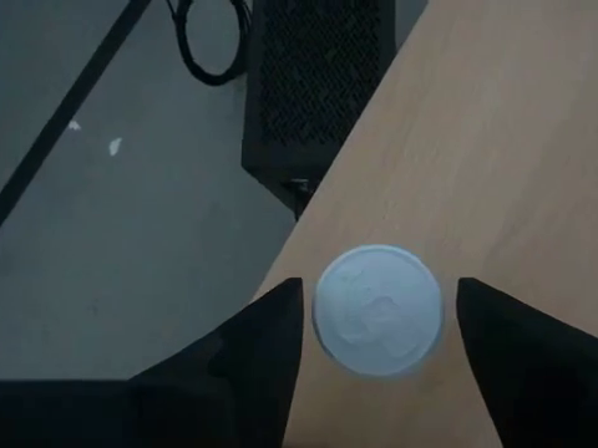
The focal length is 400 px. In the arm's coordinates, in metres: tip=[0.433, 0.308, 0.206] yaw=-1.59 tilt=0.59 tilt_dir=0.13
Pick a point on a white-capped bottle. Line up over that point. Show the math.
White-capped bottle: pixel (378, 310)
Going straight down, the gripper lands at: (382, 297)
Error right in the picture: about -0.001 m
Error up in the picture: about -0.004 m
Picture right, in the arm's axes = (cos(yaw), sin(yaw)) = (cos(-1.59), sin(-1.59)) = (-0.019, -1.000)
Picture up, in the arm's axes = (-sin(yaw), cos(yaw)) = (1.000, -0.019)
Move = error right * picture right + error up * picture up = -0.001 * (-0.019, -1.000) + (-0.004) * (1.000, -0.019) = (-0.004, 0.001) m
Goal = tip + move = (0.433, 0.308) + (-0.004, 0.001) = (0.429, 0.309) m
Length of the move = sqrt((-0.004)^2 + 0.001^2) = 0.004 m
Already lined up (within 0.02 m)? 0.004 < 0.02, so yes
